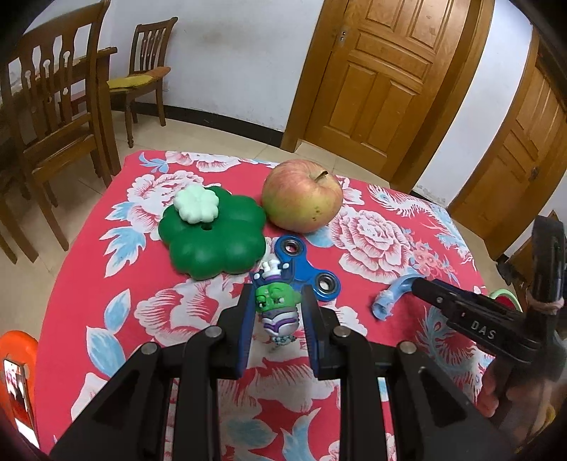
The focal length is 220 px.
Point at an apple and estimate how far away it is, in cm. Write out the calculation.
Location: (302, 195)
Edges: (270, 172), (329, 221)
Span in the image = √((329 − 270)² + (221 − 172)²) = 77 px
Actual span ≈ 6.6 cm
Depth = focal length × actual span ÷ span in the image = 220 × 6.6 ÷ 77 = 18.9 cm
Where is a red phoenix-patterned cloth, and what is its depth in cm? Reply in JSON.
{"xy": [119, 295], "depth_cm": 13.3}
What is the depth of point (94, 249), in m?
0.150
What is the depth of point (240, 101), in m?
1.298
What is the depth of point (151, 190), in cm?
21.3
